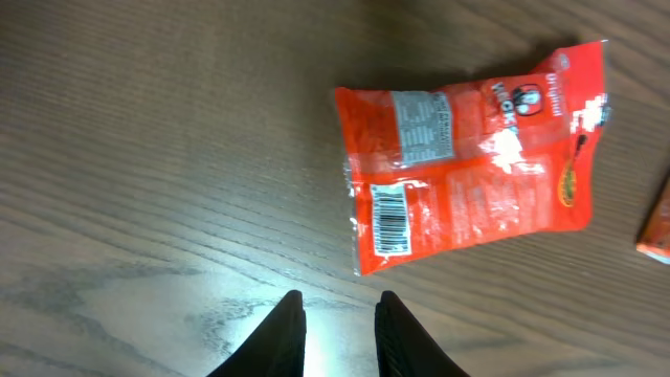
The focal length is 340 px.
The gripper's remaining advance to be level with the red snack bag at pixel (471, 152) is 109 millimetres.
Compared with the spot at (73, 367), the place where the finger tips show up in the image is higher.
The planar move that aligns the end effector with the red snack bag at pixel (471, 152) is 76 millimetres right and 7 millimetres up.
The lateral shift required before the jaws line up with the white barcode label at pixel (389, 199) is 30 millimetres right.
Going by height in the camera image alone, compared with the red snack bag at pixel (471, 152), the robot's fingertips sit lower.
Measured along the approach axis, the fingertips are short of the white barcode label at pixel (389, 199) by 100 millimetres.
